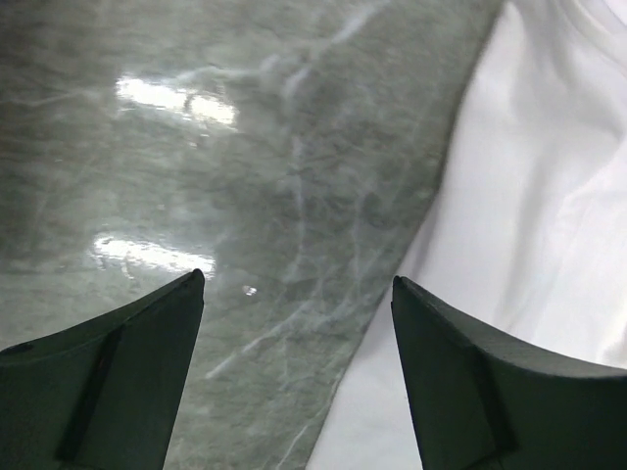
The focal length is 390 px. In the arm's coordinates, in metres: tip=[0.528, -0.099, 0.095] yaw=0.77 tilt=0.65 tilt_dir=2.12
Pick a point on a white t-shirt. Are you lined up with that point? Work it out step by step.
White t-shirt: at (519, 245)
Going straight down, the gripper lands at: (281, 235)
Gap right in the picture ≈ 0.151 m
Gap up in the picture ≈ -0.010 m
Picture right, in the arm's axes = (cos(yaw), sin(yaw)) = (cos(0.77), sin(0.77)) = (0.718, 0.696)
Picture up, in the arm's axes = (-sin(yaw), cos(yaw)) = (-0.696, 0.718)
Move = gap right × picture right + gap up × picture up = 0.151 × (0.718, 0.696) + (-0.010) × (-0.696, 0.718) = (0.115, 0.098) m
New position = tip + move = (0.528, -0.099) + (0.115, 0.098) = (0.643, -0.001) m
Distance to move = √(0.115² + 0.098²) = 0.151 m
Lined up (within 0.02 m)? 0.151 ≥ 0.02, so no
